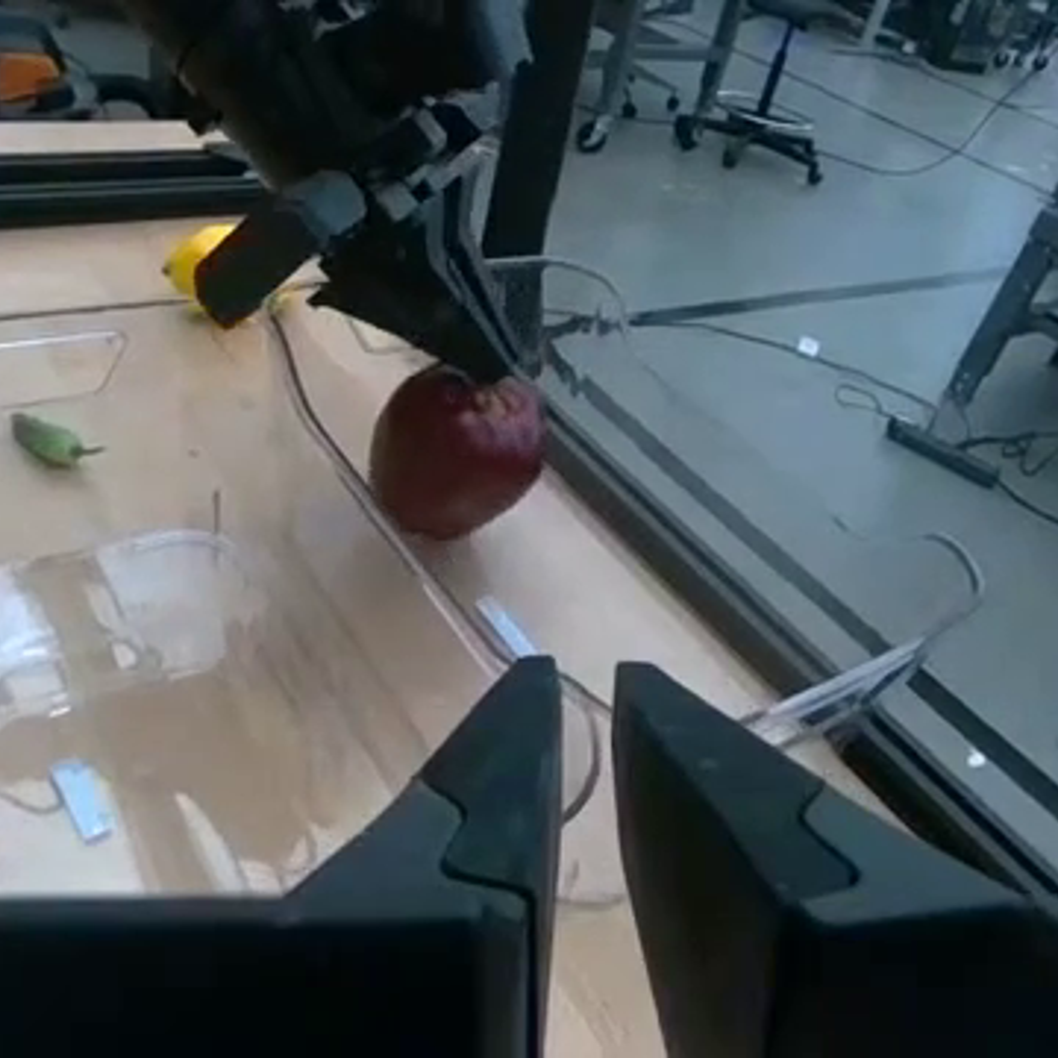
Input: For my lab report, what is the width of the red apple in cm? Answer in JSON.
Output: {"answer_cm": 7.4}
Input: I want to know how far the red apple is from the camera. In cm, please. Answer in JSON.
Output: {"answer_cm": 39.2}
